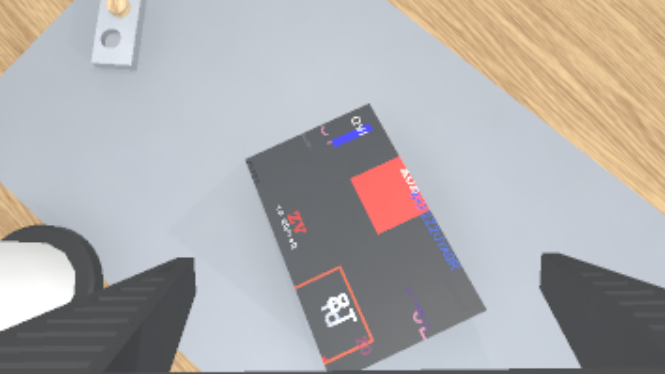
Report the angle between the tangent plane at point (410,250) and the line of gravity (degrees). roughly 67°
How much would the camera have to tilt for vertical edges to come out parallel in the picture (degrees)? roughly 83°
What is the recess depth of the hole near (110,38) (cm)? roughly 0.9 centimetres
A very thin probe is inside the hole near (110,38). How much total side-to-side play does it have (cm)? roughly 1.7 centimetres
